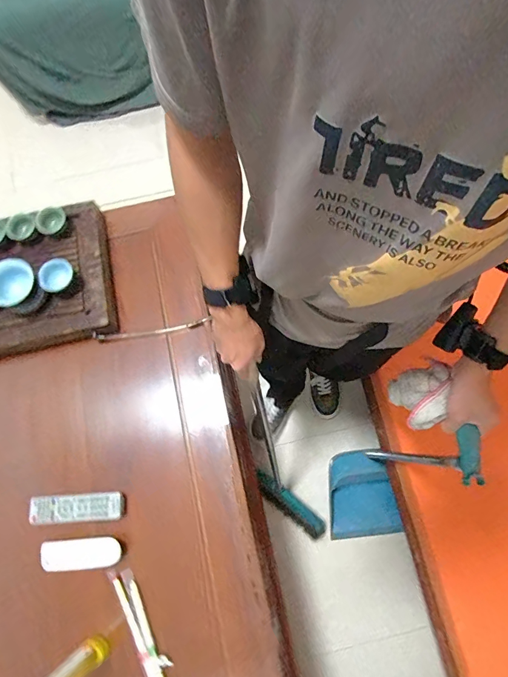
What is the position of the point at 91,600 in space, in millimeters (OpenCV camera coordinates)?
(-422, 690, 980)

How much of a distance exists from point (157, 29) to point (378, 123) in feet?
0.56

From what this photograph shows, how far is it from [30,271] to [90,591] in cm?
82.3

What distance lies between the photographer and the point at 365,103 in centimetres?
20.0

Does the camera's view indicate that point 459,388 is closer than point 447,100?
No

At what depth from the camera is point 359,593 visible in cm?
113.4

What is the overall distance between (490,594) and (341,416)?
1.994 ft

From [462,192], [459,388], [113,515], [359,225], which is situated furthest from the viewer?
[113,515]

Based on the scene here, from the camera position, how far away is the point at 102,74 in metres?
1.60

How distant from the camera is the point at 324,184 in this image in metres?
0.26

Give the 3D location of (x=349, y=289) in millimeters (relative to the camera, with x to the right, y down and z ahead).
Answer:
(91, -45, 353)

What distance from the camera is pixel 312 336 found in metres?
0.55

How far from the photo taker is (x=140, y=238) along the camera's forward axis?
895mm

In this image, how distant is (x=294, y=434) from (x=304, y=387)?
15.5 cm

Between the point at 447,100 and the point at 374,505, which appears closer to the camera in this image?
the point at 447,100

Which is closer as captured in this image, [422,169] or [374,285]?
[422,169]

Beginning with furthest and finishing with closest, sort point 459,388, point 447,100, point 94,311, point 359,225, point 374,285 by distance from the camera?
point 94,311, point 459,388, point 374,285, point 359,225, point 447,100

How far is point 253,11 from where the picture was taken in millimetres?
200

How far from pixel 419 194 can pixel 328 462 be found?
107.3cm

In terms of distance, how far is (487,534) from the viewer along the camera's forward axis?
40.89 inches

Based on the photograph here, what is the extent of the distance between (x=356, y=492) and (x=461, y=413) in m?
0.69

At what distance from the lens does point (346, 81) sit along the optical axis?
195mm

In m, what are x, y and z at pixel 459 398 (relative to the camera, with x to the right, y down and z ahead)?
(0.273, 0.080, 0.478)
